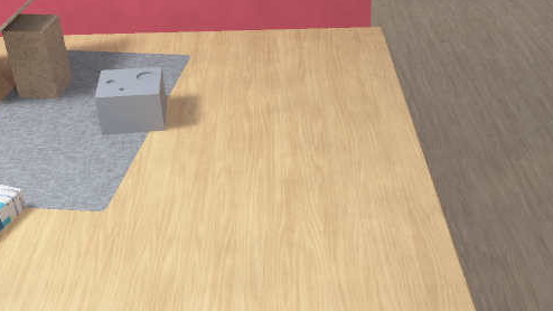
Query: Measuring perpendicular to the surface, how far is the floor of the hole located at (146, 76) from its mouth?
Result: about 0.003 m
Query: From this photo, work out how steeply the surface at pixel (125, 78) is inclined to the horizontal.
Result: about 0°
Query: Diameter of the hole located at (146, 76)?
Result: about 0.027 m
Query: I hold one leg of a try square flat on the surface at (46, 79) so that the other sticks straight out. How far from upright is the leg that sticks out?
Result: about 90°
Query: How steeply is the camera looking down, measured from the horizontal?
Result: about 33°
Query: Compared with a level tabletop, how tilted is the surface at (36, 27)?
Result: about 2°
